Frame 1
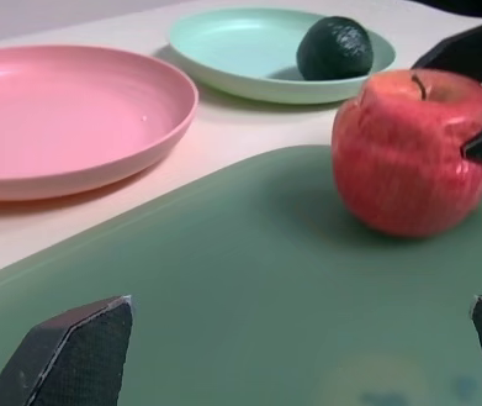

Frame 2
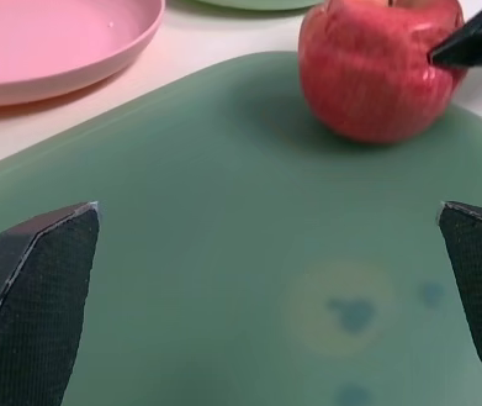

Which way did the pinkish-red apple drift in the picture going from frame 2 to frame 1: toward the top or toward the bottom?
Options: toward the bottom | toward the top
toward the bottom

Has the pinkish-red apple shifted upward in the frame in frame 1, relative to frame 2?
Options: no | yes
no

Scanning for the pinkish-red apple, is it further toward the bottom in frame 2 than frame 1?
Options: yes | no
no

